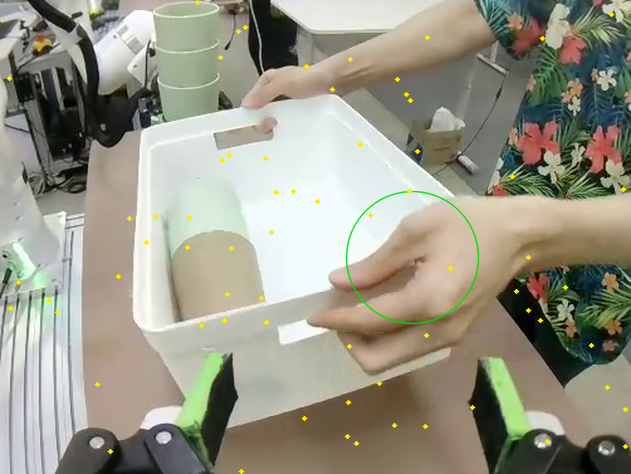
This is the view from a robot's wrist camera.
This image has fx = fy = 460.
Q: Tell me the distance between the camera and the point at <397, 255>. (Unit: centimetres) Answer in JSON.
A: {"value_cm": 27.0}
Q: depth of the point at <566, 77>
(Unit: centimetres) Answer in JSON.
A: {"value_cm": 50.6}
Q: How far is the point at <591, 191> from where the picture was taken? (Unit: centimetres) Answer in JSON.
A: {"value_cm": 50.3}
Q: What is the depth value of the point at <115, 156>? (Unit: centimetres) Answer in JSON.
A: {"value_cm": 89.8}
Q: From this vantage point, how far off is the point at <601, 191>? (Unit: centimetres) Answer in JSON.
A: {"value_cm": 48.9}
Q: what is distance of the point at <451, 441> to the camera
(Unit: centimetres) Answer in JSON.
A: {"value_cm": 48.0}
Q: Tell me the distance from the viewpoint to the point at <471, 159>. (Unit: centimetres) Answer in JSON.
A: {"value_cm": 259.8}
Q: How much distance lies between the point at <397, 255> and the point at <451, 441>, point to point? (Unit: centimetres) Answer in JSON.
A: {"value_cm": 33.3}
